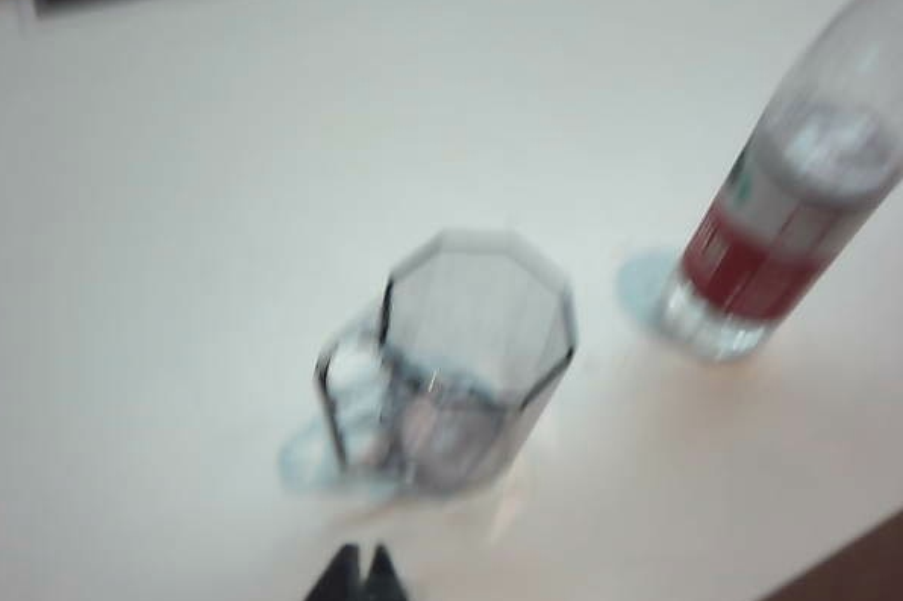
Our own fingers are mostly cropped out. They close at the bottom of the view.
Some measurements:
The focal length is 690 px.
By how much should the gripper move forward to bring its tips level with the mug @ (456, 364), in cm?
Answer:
Approximately 24.6 centimetres.
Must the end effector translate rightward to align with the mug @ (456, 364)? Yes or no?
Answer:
Yes
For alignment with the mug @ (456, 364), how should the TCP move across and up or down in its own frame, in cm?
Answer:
Right: 2.1 centimetres, down: 13.5 centimetres.
